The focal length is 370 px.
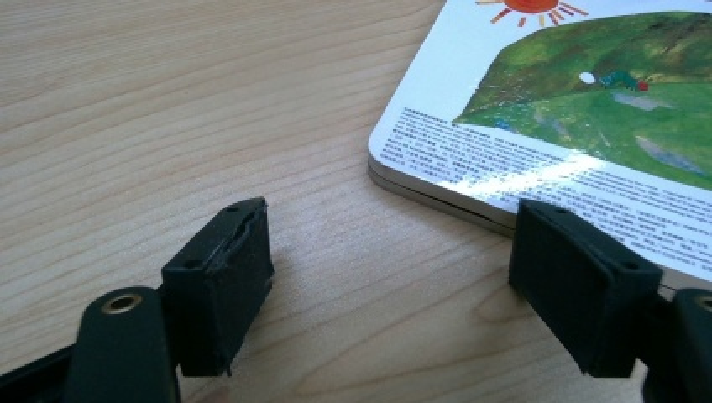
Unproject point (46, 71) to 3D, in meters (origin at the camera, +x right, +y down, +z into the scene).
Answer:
(-0.130, -0.055, 0.152)

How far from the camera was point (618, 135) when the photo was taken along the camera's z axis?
0.115 meters

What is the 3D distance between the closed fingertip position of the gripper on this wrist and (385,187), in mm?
13

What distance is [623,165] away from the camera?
110mm

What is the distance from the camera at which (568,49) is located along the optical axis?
136 millimetres

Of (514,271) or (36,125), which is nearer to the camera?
(514,271)

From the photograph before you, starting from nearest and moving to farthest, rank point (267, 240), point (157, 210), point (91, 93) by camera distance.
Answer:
point (267, 240)
point (157, 210)
point (91, 93)

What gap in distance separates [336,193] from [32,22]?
169 mm

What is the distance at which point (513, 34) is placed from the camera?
0.142 m

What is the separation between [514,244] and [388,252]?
3.5cm

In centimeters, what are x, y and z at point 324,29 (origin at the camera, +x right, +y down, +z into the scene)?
(-1.4, -7.6, 16.1)

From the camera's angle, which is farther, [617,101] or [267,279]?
[617,101]

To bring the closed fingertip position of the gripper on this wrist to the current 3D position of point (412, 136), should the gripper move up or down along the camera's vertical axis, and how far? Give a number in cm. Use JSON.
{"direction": "up", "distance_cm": 2.8}

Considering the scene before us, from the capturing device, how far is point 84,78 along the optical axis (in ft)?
0.492

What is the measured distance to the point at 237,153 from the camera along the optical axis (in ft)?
0.419

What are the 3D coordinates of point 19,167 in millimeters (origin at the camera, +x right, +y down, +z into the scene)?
(-117, -12, 126)

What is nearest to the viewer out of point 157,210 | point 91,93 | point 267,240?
point 267,240

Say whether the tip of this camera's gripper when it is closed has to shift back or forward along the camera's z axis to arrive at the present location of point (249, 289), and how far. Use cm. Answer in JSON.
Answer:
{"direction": "back", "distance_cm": 3.5}

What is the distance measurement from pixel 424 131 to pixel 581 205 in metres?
0.051

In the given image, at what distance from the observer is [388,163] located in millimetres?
112

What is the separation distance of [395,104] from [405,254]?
52 mm

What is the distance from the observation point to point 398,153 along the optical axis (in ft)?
0.375

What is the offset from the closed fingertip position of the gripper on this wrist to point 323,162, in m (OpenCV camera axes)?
(-0.021, -0.021, 0.012)

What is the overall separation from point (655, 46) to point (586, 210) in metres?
0.083

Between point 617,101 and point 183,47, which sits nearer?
point 617,101

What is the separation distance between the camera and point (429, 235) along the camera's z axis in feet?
0.366
